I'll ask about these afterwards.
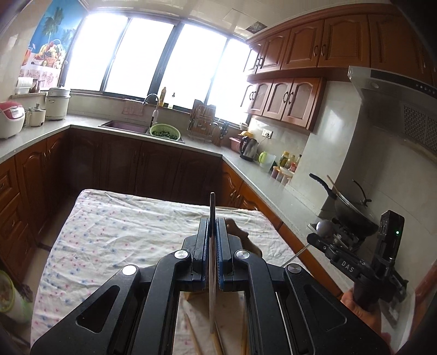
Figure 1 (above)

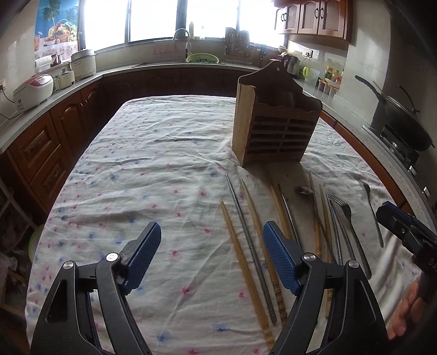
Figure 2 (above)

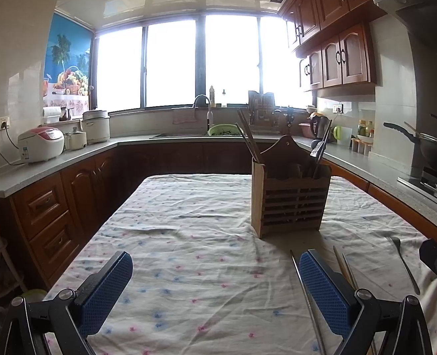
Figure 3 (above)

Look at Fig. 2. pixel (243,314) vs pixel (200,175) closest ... Pixel (243,314).
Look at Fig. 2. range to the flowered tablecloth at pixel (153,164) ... 28 centimeters.
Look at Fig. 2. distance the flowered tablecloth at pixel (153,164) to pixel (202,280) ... 20 centimeters.
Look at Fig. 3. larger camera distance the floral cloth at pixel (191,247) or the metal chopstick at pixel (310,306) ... The floral cloth.
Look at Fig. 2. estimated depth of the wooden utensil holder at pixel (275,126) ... 25 centimeters.
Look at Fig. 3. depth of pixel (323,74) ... 138 centimeters.
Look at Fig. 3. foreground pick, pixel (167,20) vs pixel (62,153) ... Pixel (62,153).
